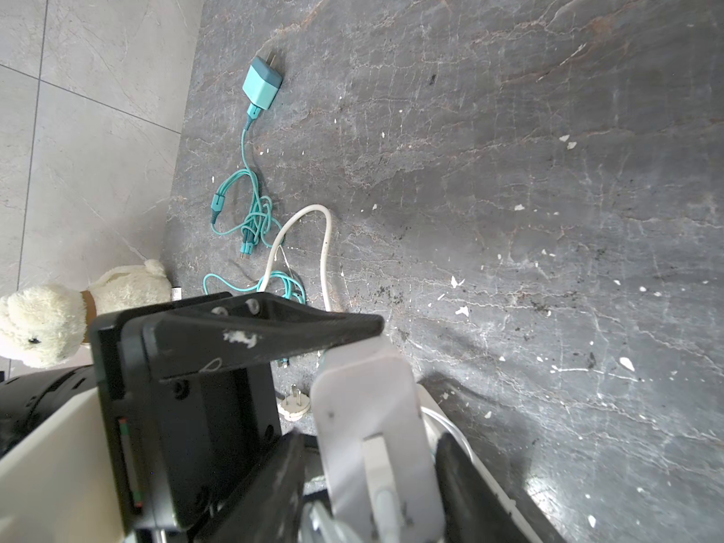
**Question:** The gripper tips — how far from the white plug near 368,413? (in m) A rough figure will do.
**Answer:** 0.02 m

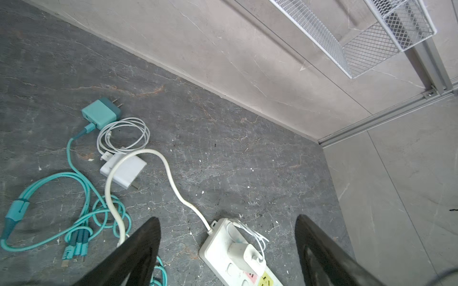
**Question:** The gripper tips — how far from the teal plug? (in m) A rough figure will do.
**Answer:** 0.32 m

